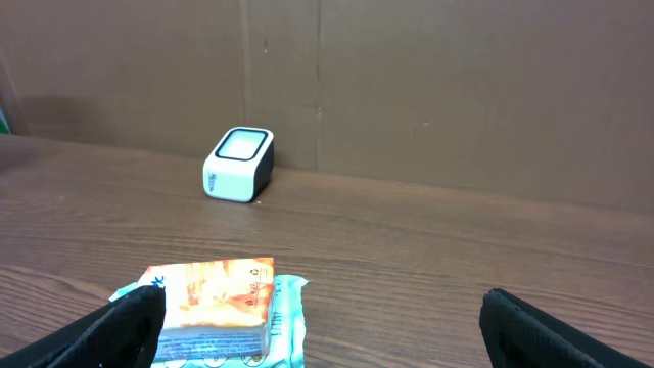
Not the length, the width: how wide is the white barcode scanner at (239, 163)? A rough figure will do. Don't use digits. eleven centimetres
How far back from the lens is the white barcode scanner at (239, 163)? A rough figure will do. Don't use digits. fifty-two centimetres
